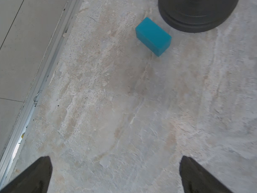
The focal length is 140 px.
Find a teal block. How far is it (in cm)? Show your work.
Position in the image: (153, 36)
Endpoints: (139, 23), (166, 48)
Span in pixels = sqrt((166 - 139)^2 + (48 - 23)^2) = 37 px
Physical span ≈ 5.3 cm
Depth = focal length * physical span / span in pixels = 140 * 5.3 / 37 = 20.1 cm
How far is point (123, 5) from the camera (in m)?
0.252
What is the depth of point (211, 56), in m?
0.198
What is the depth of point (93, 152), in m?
0.208
